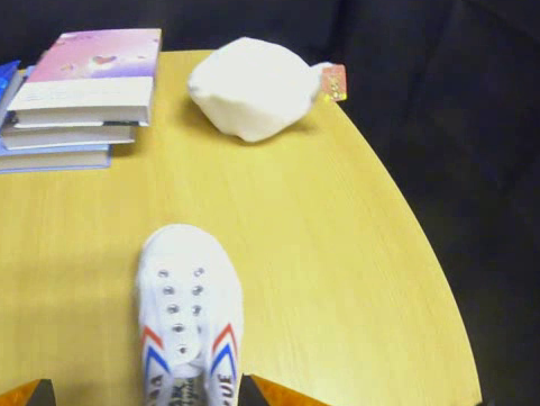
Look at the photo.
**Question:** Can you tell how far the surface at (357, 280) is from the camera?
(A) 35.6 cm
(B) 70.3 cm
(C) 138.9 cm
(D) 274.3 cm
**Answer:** A

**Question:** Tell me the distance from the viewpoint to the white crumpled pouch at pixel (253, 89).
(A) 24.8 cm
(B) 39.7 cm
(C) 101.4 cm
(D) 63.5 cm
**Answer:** B

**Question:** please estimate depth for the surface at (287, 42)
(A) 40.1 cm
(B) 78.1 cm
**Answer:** B

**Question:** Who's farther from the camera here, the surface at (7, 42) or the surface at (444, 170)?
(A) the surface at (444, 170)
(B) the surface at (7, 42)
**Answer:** A

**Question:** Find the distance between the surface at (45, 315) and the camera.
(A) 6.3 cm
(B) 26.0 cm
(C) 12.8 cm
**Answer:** B

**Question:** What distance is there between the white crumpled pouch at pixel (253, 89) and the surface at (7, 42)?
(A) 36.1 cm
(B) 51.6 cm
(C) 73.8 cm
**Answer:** B

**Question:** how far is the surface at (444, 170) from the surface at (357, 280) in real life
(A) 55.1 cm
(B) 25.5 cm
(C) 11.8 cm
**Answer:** A

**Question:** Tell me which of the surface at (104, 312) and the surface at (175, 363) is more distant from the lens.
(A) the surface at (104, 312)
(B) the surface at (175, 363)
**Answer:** A

